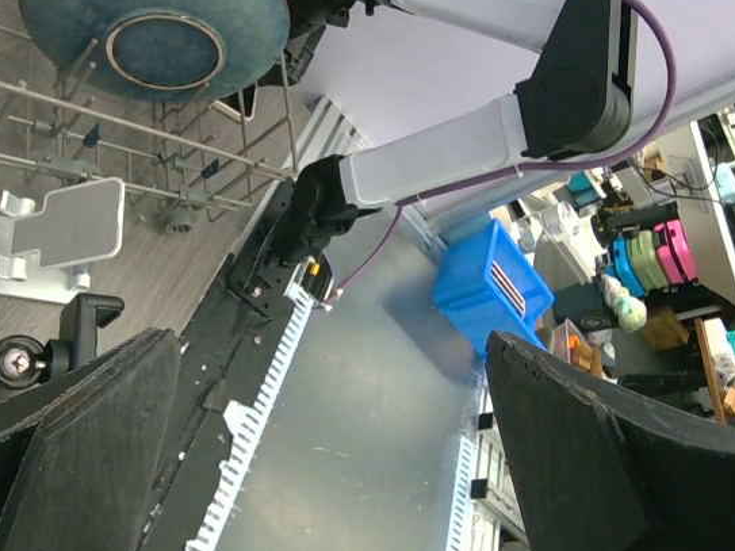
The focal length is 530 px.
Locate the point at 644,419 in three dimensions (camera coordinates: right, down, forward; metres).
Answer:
(0.042, 0.022, 0.082)

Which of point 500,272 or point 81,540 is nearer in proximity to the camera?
point 81,540

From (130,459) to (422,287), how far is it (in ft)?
2.583

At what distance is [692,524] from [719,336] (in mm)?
3306

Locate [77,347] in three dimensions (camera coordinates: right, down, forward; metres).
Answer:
(-0.142, 0.035, 0.254)

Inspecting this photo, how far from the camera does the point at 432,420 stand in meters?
0.785

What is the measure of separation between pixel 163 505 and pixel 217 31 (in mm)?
398

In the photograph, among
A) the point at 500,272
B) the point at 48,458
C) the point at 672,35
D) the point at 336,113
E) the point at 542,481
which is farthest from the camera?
the point at 500,272

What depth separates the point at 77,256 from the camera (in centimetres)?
36.5

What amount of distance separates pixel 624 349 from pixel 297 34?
4.157 m

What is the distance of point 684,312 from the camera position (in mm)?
4282

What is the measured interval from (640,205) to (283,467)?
83.2cm

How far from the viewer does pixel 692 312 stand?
424.6 cm

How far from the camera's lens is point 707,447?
65 millimetres

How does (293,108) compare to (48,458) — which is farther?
(293,108)

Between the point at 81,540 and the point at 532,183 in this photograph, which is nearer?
the point at 81,540

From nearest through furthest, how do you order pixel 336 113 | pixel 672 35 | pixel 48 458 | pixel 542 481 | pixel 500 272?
pixel 48 458 < pixel 542 481 < pixel 672 35 < pixel 336 113 < pixel 500 272

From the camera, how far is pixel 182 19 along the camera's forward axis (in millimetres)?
393

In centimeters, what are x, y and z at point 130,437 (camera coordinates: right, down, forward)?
(-5.1, 3.5, 11.3)

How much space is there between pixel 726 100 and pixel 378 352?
571 mm

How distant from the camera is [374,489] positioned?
65.1cm

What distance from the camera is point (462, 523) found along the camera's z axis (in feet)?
2.487

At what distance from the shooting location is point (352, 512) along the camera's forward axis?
0.612m
